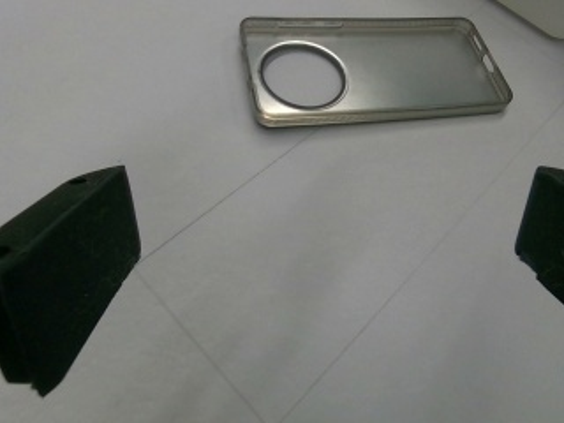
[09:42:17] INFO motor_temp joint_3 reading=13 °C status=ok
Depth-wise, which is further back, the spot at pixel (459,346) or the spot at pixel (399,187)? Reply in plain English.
The spot at pixel (399,187) lies farther out.
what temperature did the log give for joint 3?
the log gave 13 °C for joint 3.
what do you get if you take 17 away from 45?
45 minus 17 is 28.
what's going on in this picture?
a clear greyish phone case with a big round camera hole lies on a white surface with thin lines on it, with two dark gripper fingers at the sides.
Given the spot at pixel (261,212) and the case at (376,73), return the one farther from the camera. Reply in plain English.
The case at (376,73) is deeper.
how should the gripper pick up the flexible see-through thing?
gently, by its raised edges
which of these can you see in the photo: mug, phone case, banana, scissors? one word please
case
